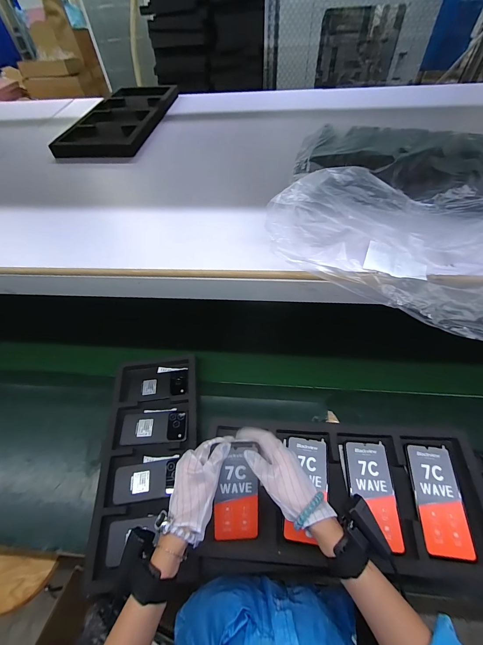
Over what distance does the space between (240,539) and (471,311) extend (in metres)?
0.50

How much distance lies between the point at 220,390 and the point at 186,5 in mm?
2141

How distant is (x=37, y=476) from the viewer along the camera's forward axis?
0.67 metres

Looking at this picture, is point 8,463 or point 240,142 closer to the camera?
point 8,463

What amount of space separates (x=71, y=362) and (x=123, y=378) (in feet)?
0.68

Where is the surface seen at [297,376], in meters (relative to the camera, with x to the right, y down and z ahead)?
(0.175, 0.170, 0.884)

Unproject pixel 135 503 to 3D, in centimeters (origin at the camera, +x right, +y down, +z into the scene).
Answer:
(-22.8, 38.9, 60.4)

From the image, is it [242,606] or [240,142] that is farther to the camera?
[240,142]

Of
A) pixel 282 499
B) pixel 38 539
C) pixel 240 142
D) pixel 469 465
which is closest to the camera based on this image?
pixel 282 499

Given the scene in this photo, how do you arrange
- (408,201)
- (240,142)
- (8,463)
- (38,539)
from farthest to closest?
(240,142) → (8,463) → (38,539) → (408,201)

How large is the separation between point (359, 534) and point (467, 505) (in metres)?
0.26

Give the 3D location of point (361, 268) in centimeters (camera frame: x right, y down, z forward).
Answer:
(18.5, -8.3, 43.4)

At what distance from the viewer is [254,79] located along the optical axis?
183.5cm

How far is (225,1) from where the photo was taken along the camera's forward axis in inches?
61.14

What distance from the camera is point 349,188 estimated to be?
401 mm

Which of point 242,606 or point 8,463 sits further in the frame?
point 8,463

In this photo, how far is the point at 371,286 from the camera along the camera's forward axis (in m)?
0.39

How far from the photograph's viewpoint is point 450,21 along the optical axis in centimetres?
141.4

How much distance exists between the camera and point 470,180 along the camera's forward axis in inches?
17.15

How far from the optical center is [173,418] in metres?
0.71

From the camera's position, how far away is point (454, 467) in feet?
1.67

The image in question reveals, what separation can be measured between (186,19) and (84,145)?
5.183 ft

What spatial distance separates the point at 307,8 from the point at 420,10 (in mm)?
595
